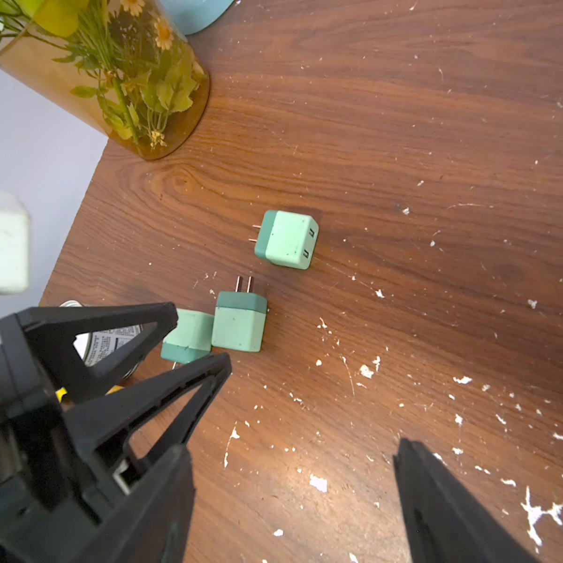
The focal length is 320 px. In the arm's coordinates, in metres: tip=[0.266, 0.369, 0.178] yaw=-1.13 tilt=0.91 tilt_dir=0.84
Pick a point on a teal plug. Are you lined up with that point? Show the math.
Teal plug: at (287, 237)
Going straight down, the gripper lands at: (384, 433)
Error right in the image ≈ -0.064 m
Error up in the image ≈ 0.150 m
Image right, in the arm's axes = (cos(yaw), sin(yaw)) = (cos(-1.13), sin(-1.13)) = (0.427, -0.904)
Image up, in the arm's axes = (-sin(yaw), cos(yaw)) = (0.904, 0.427)
Move = error right × image right + error up × image up = -0.064 × (0.427, -0.904) + 0.150 × (0.904, 0.427) = (0.108, 0.122) m
New position = tip + move = (0.266, 0.369) + (0.108, 0.122) = (0.374, 0.491) m
Length of the move = √(0.108² + 0.122²) = 0.163 m
Lined up (within 0.02 m)? 0.163 ≥ 0.02, so no
